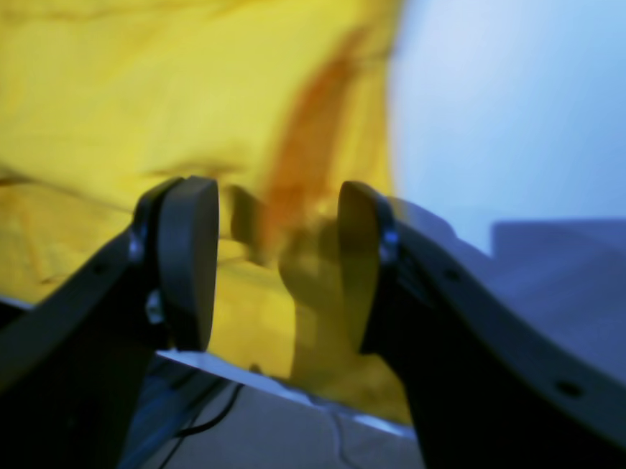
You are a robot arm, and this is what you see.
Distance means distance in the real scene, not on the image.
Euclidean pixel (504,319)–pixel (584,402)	1.8 cm.
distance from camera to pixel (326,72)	14.9 cm.
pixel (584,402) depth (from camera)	5.5 cm.
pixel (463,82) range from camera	13.6 cm.
